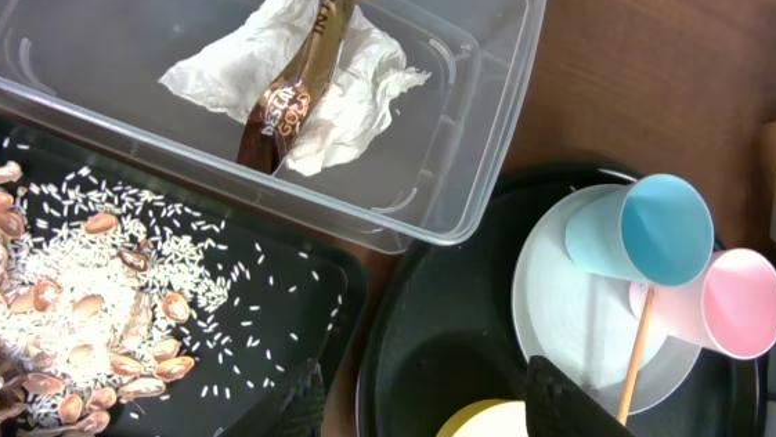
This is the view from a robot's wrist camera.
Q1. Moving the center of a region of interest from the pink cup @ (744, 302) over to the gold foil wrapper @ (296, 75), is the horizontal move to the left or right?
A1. left

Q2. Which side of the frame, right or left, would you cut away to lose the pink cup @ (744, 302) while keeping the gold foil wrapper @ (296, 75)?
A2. right

